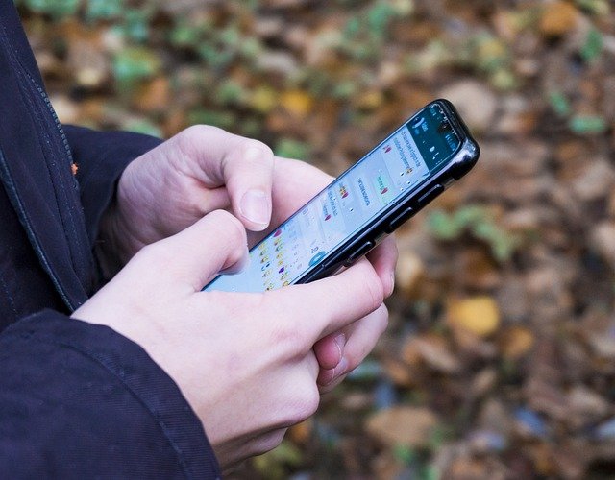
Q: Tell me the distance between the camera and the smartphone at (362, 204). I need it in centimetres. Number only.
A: 46.4
